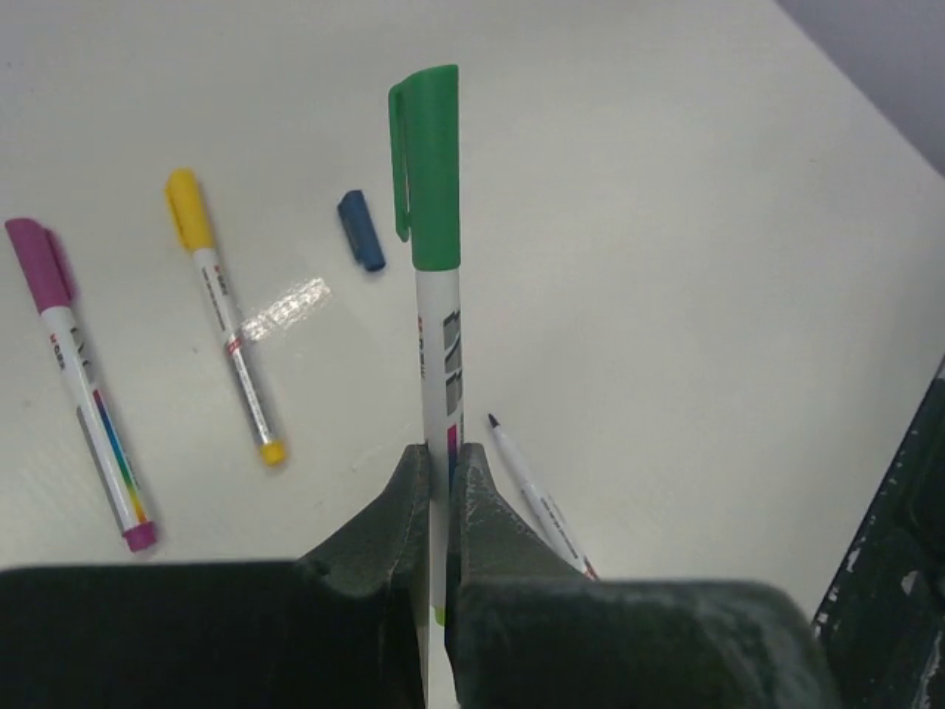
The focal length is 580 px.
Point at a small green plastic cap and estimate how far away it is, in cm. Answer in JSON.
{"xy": [424, 99], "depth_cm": 11.4}
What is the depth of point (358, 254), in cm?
27.9
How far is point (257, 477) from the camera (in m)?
0.231
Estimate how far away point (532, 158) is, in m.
0.348
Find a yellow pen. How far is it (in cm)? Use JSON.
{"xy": [182, 188], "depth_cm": 25.5}
